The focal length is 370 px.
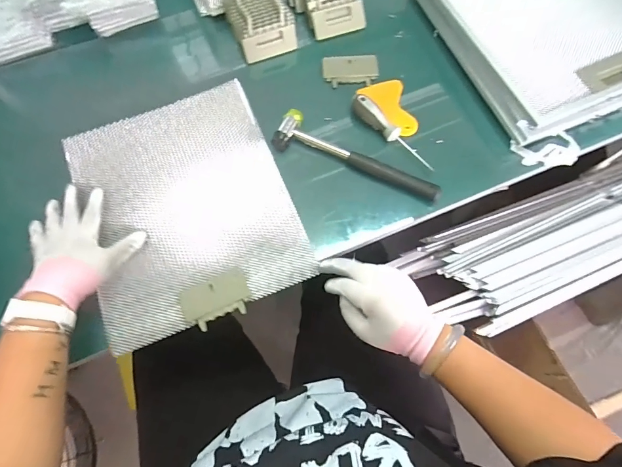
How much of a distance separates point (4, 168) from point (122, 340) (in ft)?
1.80

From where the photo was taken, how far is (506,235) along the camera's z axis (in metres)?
0.64

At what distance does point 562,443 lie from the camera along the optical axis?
34.9 cm

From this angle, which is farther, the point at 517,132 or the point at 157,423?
the point at 157,423

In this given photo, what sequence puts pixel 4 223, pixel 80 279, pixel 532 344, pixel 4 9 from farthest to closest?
pixel 532 344
pixel 4 223
pixel 4 9
pixel 80 279

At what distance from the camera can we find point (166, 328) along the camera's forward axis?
454 mm

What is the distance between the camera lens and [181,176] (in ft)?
1.74

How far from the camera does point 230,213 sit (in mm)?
507

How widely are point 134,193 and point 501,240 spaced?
1.940ft

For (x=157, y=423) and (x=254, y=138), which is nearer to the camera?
(x=254, y=138)

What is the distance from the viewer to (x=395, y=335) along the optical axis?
0.43 metres

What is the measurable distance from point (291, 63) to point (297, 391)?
0.53 meters

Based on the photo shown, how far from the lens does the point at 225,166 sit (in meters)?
0.53

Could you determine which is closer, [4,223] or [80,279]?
[80,279]

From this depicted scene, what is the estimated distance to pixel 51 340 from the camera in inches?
14.79

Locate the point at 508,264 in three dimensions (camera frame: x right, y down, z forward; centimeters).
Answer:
(33.3, 5.2, 62.7)

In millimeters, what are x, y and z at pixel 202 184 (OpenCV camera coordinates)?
(-155, -70, 525)

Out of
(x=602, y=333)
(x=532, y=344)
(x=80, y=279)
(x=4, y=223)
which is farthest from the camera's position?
(x=602, y=333)

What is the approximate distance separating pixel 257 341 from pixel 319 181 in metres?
0.67

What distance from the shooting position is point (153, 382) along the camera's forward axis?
648 mm

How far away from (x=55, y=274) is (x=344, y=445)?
1.198 feet

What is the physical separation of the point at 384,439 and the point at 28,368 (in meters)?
0.34

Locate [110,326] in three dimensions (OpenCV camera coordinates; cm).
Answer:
(-24.7, 11.4, 44.9)
